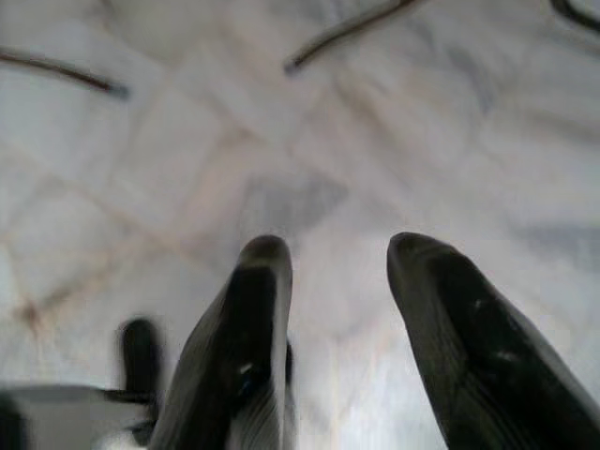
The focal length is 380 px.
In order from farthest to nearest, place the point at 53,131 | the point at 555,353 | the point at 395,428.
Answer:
the point at 53,131 → the point at 395,428 → the point at 555,353

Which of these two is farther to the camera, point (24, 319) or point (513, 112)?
point (513, 112)

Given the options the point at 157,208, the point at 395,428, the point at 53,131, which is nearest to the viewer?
the point at 395,428

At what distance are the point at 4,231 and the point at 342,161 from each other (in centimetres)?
62.1

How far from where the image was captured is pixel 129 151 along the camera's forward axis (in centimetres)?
72.4

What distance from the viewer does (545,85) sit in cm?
80.7

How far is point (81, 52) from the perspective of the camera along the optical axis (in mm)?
816

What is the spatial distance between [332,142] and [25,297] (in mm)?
600

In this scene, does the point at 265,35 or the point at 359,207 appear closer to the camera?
the point at 359,207

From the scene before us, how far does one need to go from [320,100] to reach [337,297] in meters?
0.373

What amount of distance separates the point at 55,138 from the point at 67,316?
1.186 ft

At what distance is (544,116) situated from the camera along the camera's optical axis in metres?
0.792

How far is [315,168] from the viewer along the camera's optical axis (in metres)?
0.687

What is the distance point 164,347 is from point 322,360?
0.263m

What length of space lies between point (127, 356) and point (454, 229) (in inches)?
23.57

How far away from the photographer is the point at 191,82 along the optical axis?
2.568 feet

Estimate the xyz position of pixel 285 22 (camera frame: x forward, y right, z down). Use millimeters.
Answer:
(803, -33, -427)

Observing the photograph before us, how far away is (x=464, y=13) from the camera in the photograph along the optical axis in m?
0.821

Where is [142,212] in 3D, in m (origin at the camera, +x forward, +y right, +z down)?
(0.674, -0.281, -0.018)

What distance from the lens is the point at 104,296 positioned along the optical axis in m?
0.646

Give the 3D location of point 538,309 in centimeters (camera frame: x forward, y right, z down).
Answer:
(63.0, 39.6, 14.5)

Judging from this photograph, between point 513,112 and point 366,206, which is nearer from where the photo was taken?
point 366,206

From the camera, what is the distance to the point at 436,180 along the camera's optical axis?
27.12 inches
